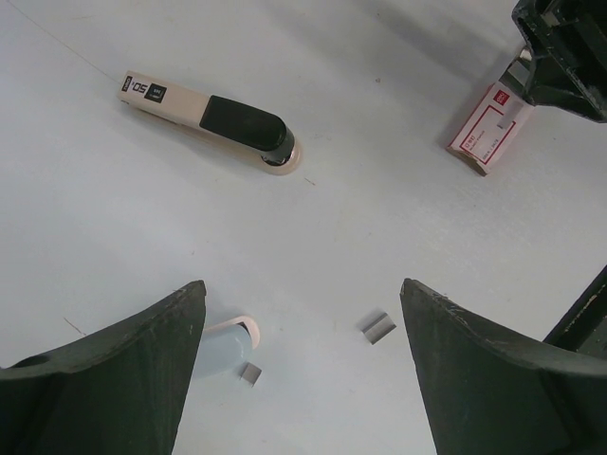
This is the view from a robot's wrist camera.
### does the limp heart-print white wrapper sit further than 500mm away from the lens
I can't spot any limp heart-print white wrapper.

